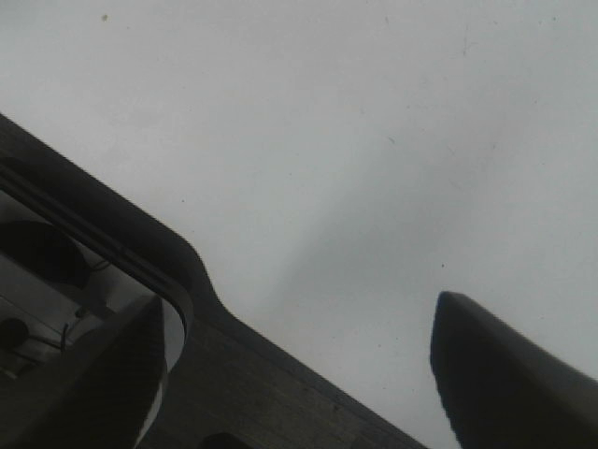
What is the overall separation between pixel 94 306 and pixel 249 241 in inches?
13.69

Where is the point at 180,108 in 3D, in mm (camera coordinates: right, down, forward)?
(-81, -67, 322)

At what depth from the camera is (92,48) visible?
1.031 ft

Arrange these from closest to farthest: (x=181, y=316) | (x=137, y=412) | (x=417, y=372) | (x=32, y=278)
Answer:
1. (x=137, y=412)
2. (x=417, y=372)
3. (x=32, y=278)
4. (x=181, y=316)

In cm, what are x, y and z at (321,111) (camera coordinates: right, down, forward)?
(1.6, -6.7, 33.0)

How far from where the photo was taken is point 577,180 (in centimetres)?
35.0

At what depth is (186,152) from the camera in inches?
12.73

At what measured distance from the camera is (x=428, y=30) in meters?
0.334

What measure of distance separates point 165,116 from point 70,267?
42.2 centimetres

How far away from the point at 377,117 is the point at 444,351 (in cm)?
24.2

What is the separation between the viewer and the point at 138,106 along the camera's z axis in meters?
0.319

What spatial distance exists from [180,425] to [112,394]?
112.9cm

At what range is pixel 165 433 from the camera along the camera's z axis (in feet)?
3.572

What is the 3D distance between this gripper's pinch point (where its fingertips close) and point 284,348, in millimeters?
226

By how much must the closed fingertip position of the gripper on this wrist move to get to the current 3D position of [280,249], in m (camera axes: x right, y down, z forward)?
(-0.013, -0.001, 0.211)

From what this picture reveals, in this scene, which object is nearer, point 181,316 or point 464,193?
point 464,193

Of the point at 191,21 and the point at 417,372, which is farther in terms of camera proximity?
the point at 417,372

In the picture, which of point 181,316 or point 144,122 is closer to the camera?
point 144,122

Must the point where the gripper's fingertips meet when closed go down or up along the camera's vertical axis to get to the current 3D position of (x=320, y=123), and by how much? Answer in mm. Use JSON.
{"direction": "up", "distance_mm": 90}

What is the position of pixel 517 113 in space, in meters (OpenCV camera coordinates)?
(0.159, -0.068, 0.343)

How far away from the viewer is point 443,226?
1.122 feet

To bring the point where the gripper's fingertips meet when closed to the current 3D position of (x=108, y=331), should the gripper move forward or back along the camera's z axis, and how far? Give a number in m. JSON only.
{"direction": "back", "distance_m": 0.025}

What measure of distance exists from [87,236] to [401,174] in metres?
0.603

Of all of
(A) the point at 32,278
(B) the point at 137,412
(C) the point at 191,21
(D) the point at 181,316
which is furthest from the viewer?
(D) the point at 181,316

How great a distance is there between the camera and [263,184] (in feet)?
1.079

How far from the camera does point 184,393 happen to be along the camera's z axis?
1.082 metres

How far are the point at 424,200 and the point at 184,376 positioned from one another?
2.985 feet
